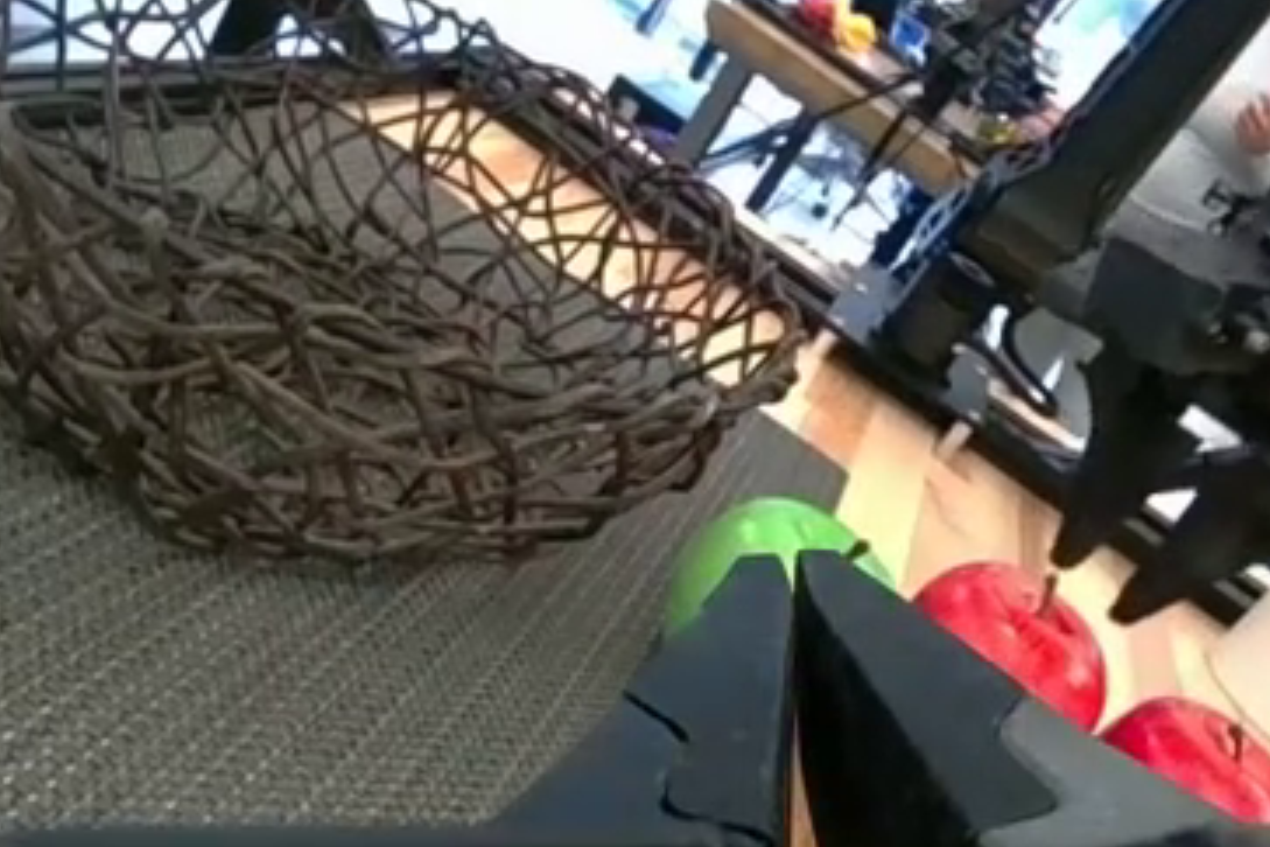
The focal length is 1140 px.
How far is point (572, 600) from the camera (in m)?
0.396
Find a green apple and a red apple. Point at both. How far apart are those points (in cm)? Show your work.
Green apple: at (767, 523), depth ≈ 37.6 cm
Red apple: at (988, 603), depth ≈ 41.5 cm
Difference across the image ≈ 9.0 cm
Depth difference = 41.5 − 37.6 = 3.9 cm
Total distance = √(difference across the image² + depth difference²) = √(9.0² + 3.9²) = 9.8 cm
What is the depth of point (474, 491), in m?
0.285
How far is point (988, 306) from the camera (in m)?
0.751
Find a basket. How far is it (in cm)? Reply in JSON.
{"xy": [316, 267], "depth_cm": 48.1}
